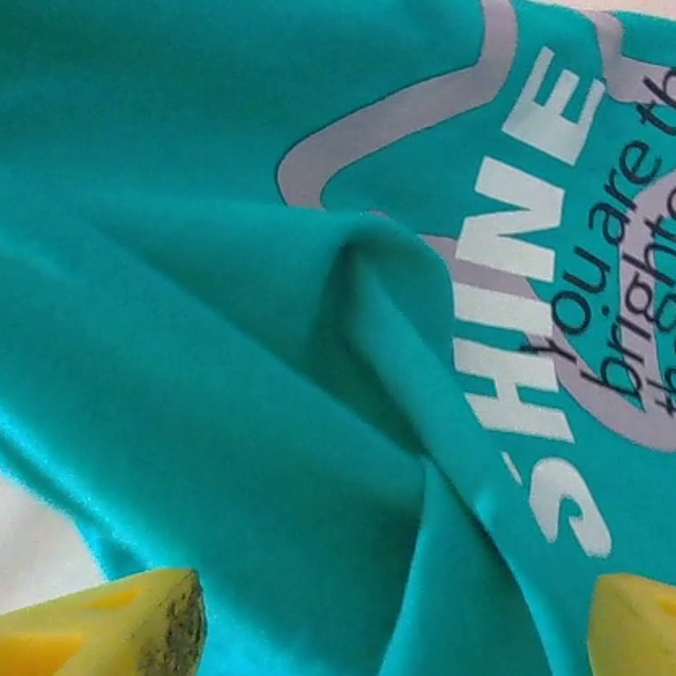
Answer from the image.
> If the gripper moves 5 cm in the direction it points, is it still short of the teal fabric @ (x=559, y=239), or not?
Yes.
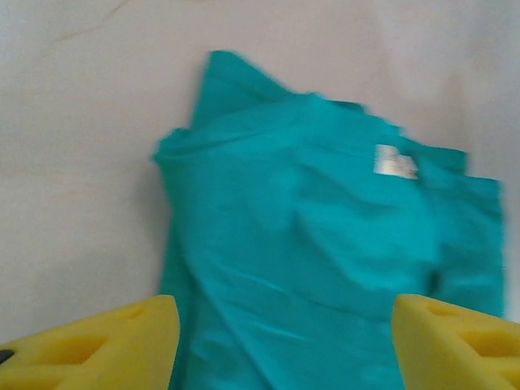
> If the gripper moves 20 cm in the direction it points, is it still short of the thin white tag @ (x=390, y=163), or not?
No.
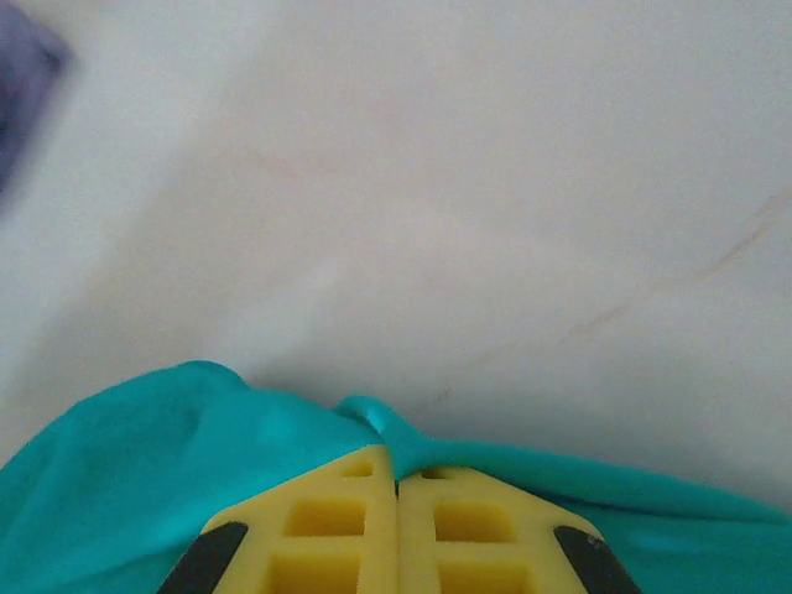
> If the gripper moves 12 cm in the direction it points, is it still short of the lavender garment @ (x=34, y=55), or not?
Yes.
